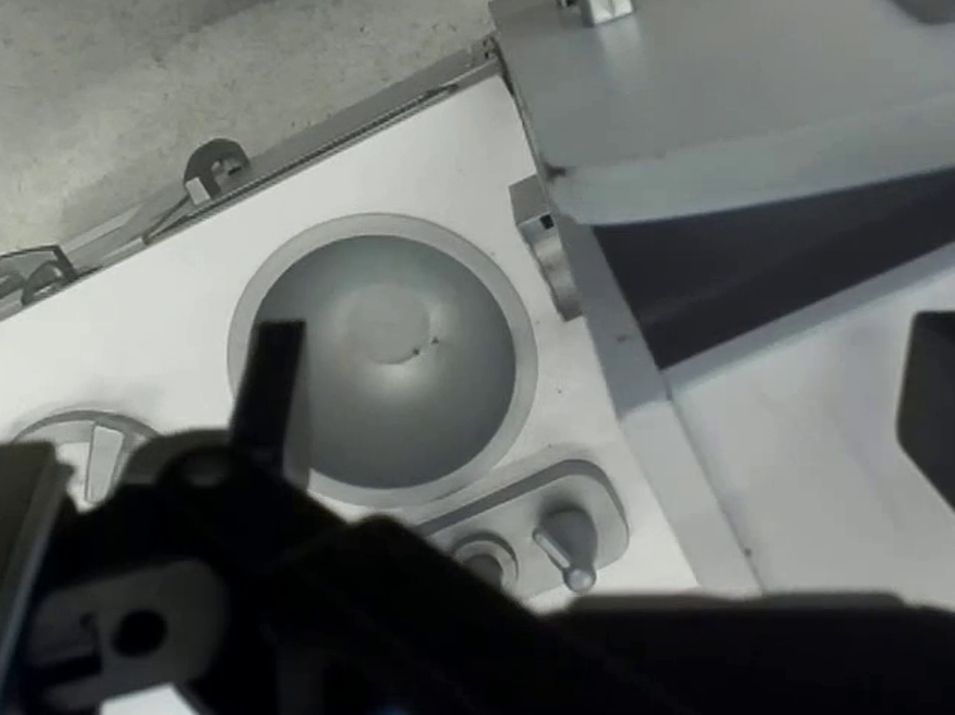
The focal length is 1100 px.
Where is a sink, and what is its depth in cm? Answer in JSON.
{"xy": [415, 374], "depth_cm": 64.1}
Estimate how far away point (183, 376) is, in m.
0.618
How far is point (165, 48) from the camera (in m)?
1.026
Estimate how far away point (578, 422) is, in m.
0.622
